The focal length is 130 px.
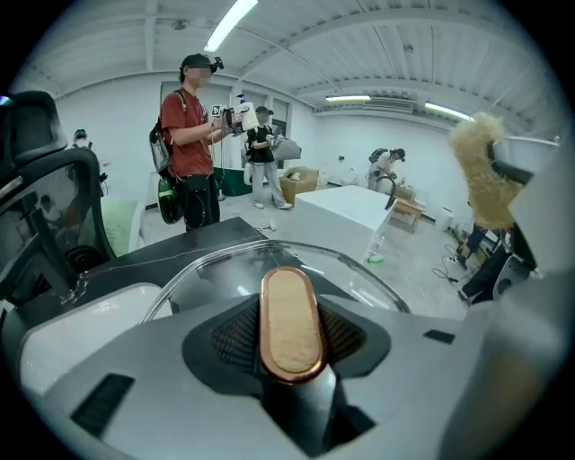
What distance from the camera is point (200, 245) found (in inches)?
9.27

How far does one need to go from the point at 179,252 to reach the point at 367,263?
5.183ft

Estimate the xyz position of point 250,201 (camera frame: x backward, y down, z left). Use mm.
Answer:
(-2593, -501, 726)

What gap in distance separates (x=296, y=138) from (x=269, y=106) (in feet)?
4.267

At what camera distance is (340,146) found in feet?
12.772

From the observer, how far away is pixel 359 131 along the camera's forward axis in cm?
331.2

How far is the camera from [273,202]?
2.620 metres

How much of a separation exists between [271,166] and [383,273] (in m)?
2.086

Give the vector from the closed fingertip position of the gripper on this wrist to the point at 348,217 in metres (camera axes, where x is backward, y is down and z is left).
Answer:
(-0.764, -0.116, -0.408)

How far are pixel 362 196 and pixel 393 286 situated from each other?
1043 mm

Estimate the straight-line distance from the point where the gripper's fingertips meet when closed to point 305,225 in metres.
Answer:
1.101

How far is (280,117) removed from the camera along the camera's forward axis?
11.106 ft

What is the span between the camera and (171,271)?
175 mm

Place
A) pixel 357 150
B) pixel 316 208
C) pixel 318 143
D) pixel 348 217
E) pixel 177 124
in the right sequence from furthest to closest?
pixel 318 143
pixel 357 150
pixel 316 208
pixel 348 217
pixel 177 124

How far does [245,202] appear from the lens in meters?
2.519

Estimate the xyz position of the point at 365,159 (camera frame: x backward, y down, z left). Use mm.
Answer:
(-3532, -2060, -2378)

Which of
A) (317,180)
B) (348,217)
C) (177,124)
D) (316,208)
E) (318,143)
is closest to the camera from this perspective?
(177,124)

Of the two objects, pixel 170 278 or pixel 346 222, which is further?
pixel 346 222

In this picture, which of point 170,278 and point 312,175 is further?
point 312,175

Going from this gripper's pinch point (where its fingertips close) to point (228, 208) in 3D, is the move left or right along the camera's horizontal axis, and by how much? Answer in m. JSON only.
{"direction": "left", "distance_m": 1.017}

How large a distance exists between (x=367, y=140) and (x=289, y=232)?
3.870 metres

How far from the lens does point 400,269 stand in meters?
1.246

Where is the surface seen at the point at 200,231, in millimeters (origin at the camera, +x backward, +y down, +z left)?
(-273, 10, 192)

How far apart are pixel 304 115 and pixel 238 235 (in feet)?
16.229

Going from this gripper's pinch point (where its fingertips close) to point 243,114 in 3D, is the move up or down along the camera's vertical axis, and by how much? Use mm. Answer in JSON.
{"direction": "up", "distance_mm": 636}

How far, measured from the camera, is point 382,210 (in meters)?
1.096

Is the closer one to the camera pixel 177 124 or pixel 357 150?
pixel 177 124
